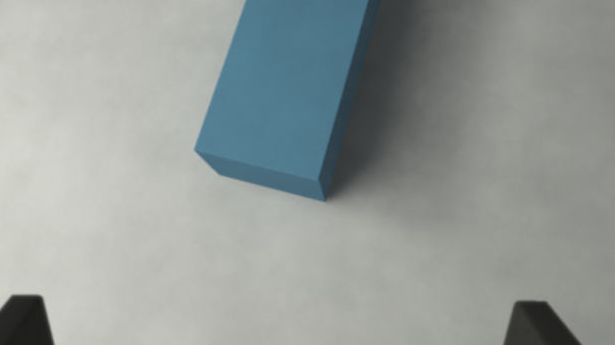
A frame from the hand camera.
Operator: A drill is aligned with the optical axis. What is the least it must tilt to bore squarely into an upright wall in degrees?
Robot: 74
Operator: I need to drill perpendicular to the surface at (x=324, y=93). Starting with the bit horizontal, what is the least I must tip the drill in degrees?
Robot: 90
